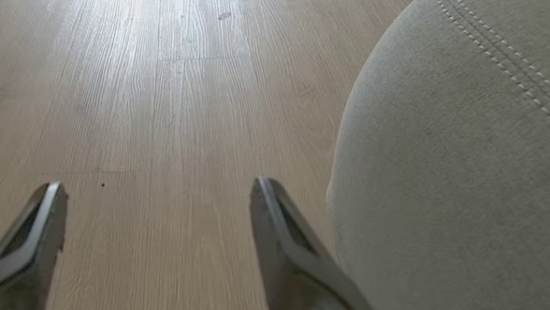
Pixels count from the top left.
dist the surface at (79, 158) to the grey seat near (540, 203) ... 55.9 cm
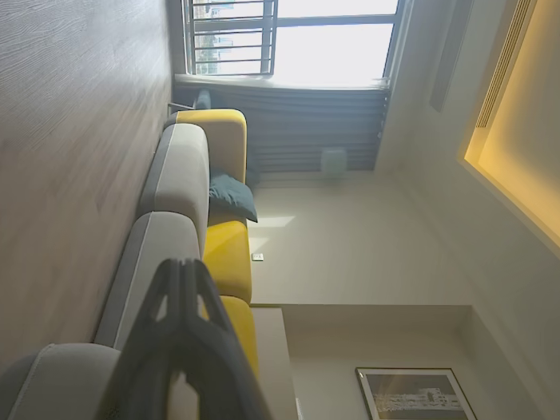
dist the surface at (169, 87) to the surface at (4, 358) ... 275.2 cm
